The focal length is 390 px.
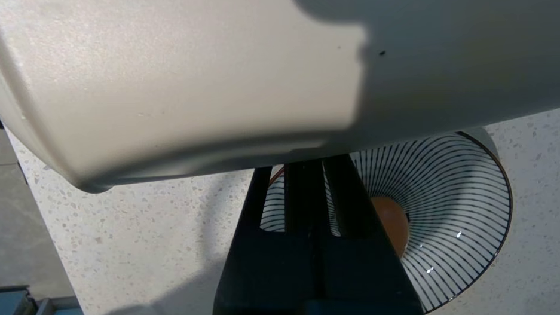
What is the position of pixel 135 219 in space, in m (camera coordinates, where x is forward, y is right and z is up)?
(0.274, -0.104, -0.044)

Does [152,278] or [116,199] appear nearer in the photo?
[116,199]

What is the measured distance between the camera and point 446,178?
269 millimetres

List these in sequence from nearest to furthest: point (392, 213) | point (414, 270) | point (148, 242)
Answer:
point (392, 213) < point (148, 242) < point (414, 270)

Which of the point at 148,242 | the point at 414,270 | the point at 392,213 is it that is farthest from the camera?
the point at 414,270

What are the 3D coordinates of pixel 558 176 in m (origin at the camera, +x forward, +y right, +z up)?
(0.301, 0.211, -0.014)

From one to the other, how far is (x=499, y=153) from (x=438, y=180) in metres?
0.053

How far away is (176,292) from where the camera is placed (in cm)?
31.6

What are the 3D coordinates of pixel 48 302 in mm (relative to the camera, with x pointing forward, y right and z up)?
(1553, -953, -595)

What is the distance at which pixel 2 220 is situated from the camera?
1.416 meters

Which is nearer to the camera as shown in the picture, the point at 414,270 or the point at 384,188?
the point at 384,188

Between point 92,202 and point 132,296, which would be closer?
point 92,202

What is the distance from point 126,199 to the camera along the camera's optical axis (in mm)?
264

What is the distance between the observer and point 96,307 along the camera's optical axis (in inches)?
12.48

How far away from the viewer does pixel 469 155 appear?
0.253 metres

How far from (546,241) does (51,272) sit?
1718 millimetres

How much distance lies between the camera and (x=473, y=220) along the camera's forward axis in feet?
0.937

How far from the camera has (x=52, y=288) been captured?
156.8 centimetres

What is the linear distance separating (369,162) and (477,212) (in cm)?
9.0

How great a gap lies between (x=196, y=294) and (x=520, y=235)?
0.271m

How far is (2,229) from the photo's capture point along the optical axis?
143.2cm

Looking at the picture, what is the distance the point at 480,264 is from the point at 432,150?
10.5 cm

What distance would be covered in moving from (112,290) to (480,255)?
11.24 inches
